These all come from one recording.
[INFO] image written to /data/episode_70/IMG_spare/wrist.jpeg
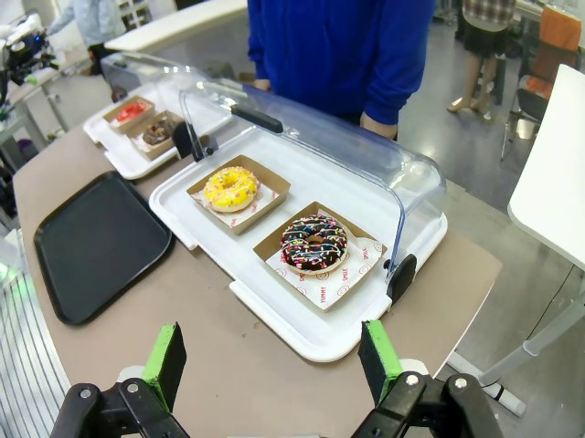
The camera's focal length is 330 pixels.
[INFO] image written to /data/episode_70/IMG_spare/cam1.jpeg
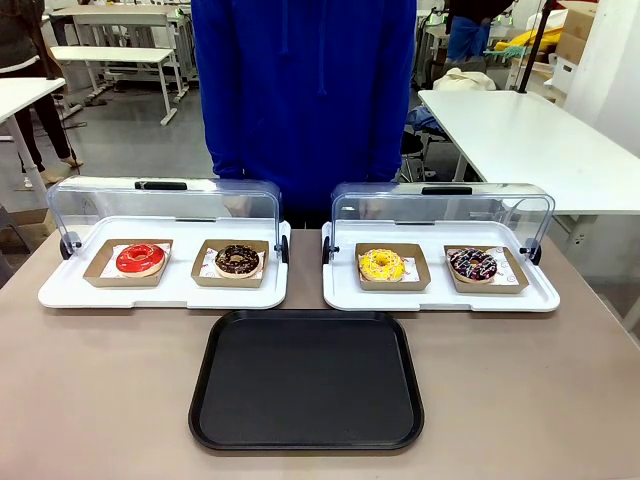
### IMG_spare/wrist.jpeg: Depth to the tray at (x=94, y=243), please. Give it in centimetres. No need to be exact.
56

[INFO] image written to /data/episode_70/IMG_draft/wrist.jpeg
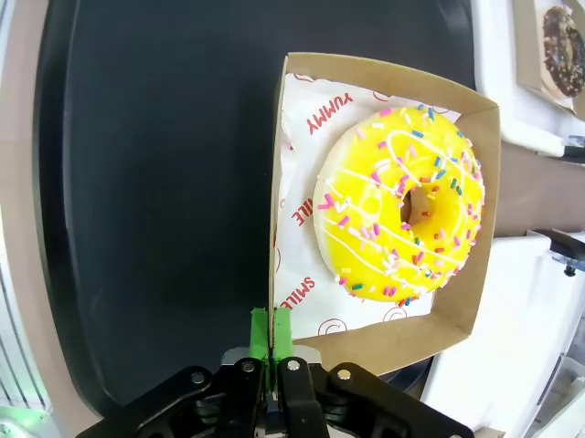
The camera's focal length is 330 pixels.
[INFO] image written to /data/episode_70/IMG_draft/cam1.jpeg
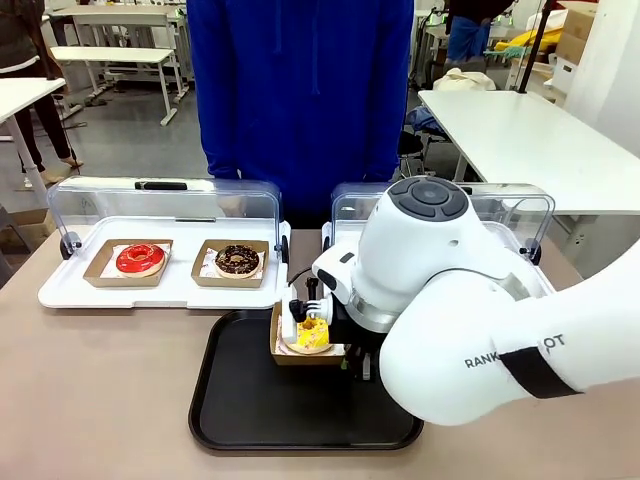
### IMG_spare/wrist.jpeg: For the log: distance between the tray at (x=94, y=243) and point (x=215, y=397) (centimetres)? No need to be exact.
39

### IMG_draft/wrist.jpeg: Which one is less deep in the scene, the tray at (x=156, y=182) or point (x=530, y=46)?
tray at (x=156, y=182)

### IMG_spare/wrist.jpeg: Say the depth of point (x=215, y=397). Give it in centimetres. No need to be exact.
37

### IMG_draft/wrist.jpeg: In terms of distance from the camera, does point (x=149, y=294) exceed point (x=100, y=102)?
yes

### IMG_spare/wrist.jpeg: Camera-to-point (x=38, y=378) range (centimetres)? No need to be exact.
50

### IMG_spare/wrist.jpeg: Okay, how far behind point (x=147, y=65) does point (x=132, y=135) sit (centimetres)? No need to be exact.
15

